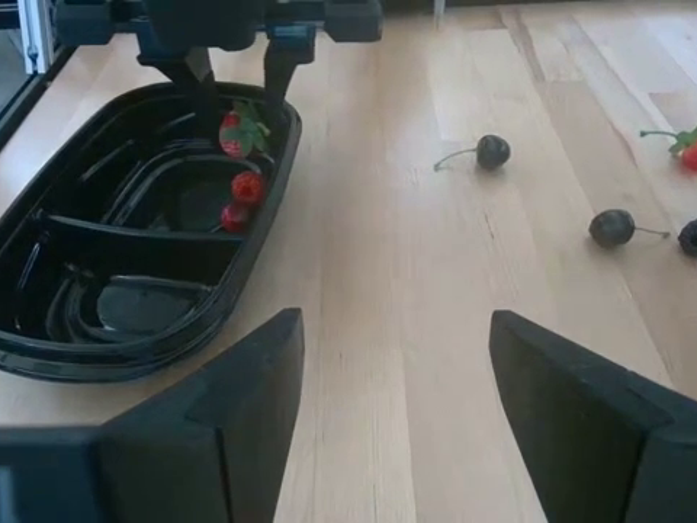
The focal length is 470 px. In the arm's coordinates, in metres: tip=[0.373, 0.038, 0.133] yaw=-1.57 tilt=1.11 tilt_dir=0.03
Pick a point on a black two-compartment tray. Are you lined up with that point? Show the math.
Black two-compartment tray: at (108, 269)
Going straight down, the gripper lands at: (400, 517)
Gap right in the picture ≈ -0.175 m
Gap up in the picture ≈ 0.135 m
Picture right, in the arm's axes = (cos(yaw), sin(yaw)) = (cos(-1.57), sin(-1.57)) = (0.001, -1.000)
Picture up, in the arm's axes = (-sin(yaw), cos(yaw)) = (1.000, 0.001)
Move = gap right × picture right + gap up × picture up = -0.175 × (0.001, -1.000) + 0.135 × (1.000, 0.001) = (0.135, 0.175) m
New position = tip + move = (0.373, 0.038) + (0.135, 0.175) = (0.508, 0.213) m
Length of the move = √(0.135² + 0.175²) = 0.221 m
Lined up (within 0.02 m)? 0.221 ≥ 0.02, so no
